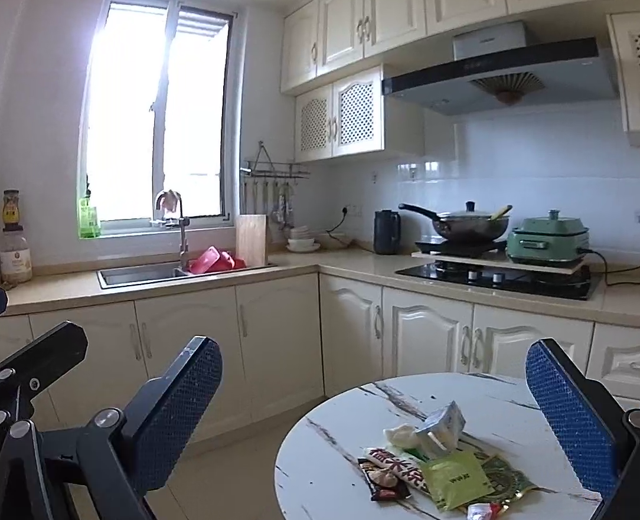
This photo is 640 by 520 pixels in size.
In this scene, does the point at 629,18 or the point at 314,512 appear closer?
the point at 314,512

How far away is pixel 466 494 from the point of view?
1.222 ft

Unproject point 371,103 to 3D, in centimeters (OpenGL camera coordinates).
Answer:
(24.4, 78.9, -171.4)

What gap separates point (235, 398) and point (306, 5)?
2.251m

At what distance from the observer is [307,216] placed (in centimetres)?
233.4

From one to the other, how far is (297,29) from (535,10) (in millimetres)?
1544

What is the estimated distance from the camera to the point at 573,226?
0.978m

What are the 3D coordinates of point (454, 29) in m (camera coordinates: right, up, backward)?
(0.507, 0.911, -1.159)

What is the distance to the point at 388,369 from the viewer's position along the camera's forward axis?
4.779 ft

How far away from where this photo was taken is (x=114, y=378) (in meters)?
1.168

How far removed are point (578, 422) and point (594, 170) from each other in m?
1.562

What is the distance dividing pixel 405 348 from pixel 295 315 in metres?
0.547

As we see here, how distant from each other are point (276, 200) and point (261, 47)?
1000mm

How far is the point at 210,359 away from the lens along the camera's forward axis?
10.7cm

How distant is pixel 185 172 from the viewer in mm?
1992

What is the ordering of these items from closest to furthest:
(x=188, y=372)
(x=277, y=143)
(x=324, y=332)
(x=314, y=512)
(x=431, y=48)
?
(x=188, y=372)
(x=314, y=512)
(x=431, y=48)
(x=324, y=332)
(x=277, y=143)

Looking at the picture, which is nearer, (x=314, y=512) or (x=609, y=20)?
(x=314, y=512)

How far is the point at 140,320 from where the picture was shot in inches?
48.47

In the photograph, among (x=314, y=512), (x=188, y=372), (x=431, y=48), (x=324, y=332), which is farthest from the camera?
(x=324, y=332)

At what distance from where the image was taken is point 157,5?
5.563 feet

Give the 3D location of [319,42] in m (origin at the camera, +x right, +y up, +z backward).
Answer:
(-0.035, 1.229, -1.817)

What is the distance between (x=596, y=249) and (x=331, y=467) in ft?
4.473

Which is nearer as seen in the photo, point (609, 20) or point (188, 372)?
point (188, 372)
